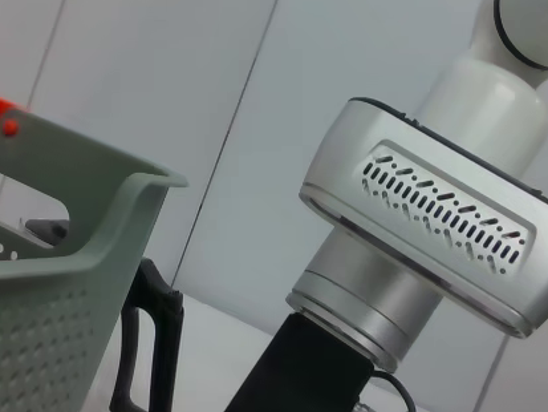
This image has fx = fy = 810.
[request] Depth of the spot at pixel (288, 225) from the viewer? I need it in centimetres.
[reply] 98.4 cm.
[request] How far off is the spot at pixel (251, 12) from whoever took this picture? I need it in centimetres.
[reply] 95.6 cm.
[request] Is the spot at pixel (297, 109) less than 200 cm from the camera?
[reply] Yes.
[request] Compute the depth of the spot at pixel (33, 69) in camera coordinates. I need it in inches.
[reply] 25.2 in.
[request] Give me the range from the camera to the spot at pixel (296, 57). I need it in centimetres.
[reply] 99.4 cm.
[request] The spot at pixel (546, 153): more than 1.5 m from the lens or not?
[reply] No.
